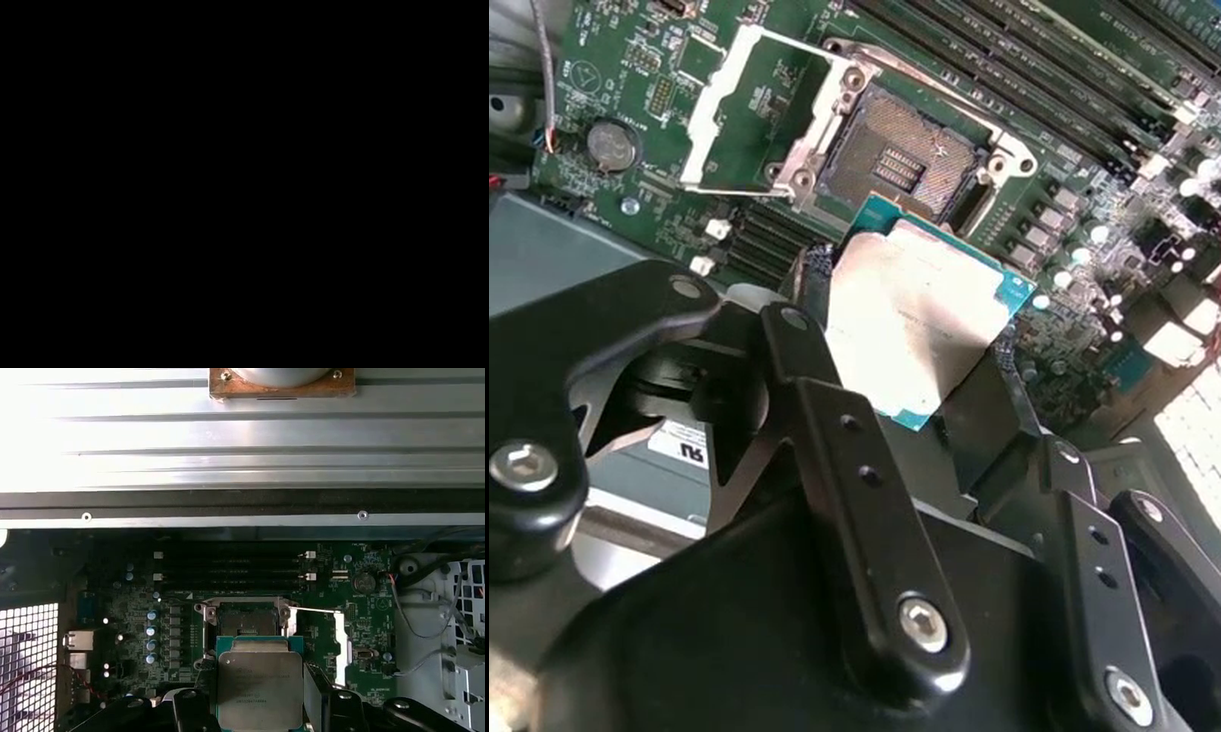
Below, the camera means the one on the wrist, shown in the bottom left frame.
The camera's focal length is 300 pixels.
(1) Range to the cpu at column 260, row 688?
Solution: 14.9 cm
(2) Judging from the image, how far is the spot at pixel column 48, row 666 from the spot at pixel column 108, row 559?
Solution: 10.6 cm
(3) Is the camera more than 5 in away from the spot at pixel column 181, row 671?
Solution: Yes
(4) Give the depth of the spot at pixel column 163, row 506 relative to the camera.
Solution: 14.9 cm
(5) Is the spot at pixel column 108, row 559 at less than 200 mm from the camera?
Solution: No
